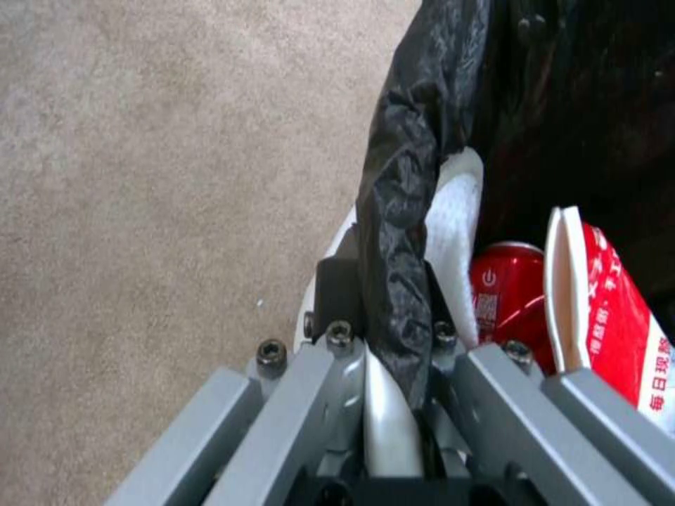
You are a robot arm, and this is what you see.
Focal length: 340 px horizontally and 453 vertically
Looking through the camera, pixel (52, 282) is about 34.3 centimeters away.
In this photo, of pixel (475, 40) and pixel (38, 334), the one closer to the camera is pixel (475, 40).
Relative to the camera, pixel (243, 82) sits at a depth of 52.5 centimeters.
